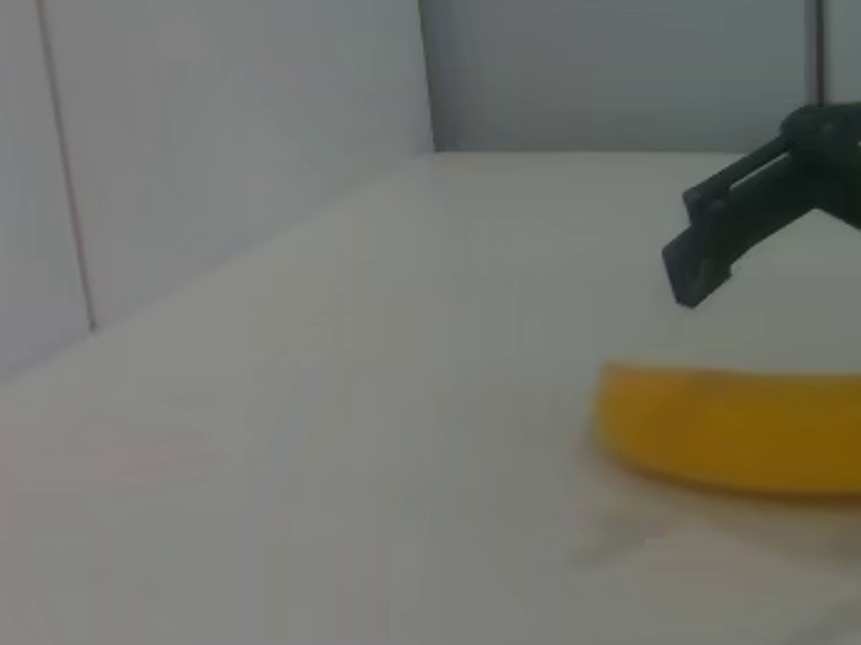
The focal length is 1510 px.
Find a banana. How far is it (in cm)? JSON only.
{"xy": [805, 429], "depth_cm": 47.5}
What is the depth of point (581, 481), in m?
0.51
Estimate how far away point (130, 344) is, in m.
0.71
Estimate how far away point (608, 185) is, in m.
0.87
